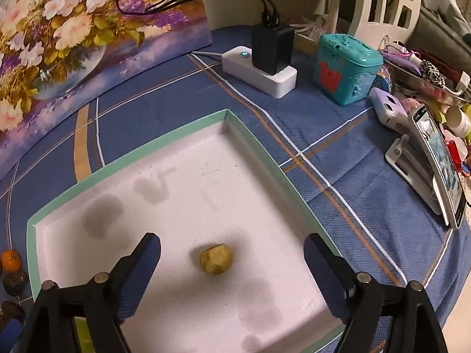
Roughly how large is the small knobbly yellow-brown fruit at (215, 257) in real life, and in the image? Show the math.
Actual size ≈ 2.3 cm
Edge pixels: (210, 246), (223, 273)
Apparent size = sqrt((223 - 210)^2 + (273 - 246)^2) = 30 px
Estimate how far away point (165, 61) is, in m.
0.33
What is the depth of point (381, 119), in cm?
22.1
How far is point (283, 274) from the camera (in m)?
0.15
